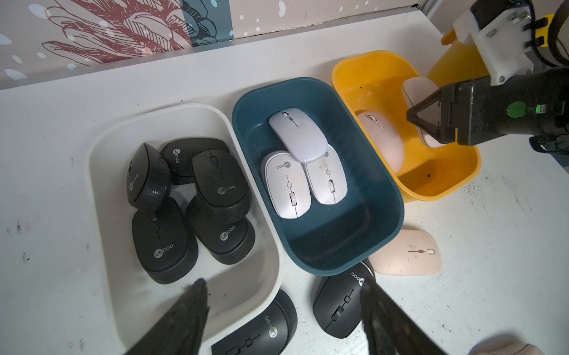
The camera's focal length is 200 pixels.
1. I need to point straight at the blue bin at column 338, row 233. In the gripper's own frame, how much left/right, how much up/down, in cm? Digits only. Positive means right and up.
[8, -12]
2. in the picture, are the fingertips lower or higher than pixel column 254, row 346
higher
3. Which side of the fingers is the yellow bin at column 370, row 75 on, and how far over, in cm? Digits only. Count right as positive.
17
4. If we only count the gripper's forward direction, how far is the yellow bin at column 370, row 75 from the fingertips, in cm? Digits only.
37
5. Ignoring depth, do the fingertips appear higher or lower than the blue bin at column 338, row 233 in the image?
lower
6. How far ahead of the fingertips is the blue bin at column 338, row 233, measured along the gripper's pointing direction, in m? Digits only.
0.16
